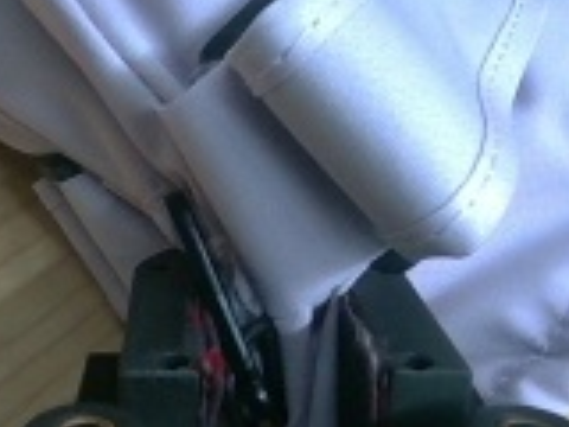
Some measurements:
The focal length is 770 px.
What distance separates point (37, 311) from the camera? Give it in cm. Close to 11.6 cm.
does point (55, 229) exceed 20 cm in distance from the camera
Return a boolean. false
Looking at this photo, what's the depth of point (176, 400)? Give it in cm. Looks like 7.5 cm.
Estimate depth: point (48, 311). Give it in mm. The camera is 117 mm from point (48, 311).
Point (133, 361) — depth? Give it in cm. Depth: 7.6 cm.
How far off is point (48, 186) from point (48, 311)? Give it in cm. I'd say 1.9 cm.
